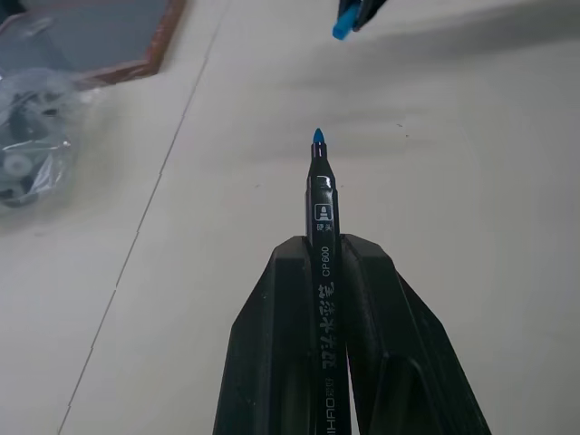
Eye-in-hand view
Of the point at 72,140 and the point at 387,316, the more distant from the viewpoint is the point at 72,140.
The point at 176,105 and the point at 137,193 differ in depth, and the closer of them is the point at 137,193.
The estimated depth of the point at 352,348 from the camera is 0.074 m.
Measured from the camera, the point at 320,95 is 0.327 m away.
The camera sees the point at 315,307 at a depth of 0.080 m.
